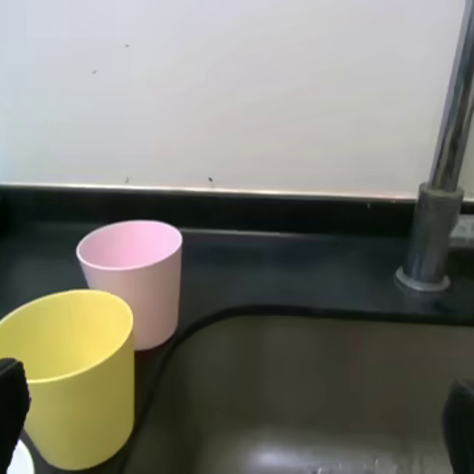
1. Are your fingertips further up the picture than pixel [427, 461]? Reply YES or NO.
YES.
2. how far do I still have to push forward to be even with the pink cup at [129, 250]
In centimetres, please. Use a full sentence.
The pink cup at [129, 250] lies ahead of the gripper tips, along the gripper axis, by 23.6 cm.
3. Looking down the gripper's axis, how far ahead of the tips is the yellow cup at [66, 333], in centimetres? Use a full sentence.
For the fingertips to be even with the yellow cup at [66, 333], the arm must advance 13.8 cm.
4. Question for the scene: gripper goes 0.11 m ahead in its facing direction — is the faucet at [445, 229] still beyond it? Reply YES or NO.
YES.
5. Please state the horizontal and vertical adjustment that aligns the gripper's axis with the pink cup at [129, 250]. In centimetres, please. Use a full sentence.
The alignment correction needed for the pink cup at [129, 250] in the gripper's own frame is 9.1 cm left and 9.8 cm down.
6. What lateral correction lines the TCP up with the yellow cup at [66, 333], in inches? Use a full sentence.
For the fingers to line up with the yellow cup at [66, 333], the hand should shift 4.3 in left.
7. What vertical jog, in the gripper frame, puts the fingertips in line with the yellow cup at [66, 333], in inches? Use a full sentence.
The up/down offset of the yellow cup at [66, 333] from the tool axis, in the end effector's frame, is 4.0 in down.
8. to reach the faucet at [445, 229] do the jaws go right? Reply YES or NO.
YES.
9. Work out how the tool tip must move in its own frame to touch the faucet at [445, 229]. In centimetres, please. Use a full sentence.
The TCP reaches the faucet at [445, 229] after a tool-frame translation of 17.8 cm right, 9.2 cm down and 26.8 cm forward.
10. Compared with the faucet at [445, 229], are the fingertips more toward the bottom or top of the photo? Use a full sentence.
The fingertips are closer to the bottom edge than the faucet at [445, 229].
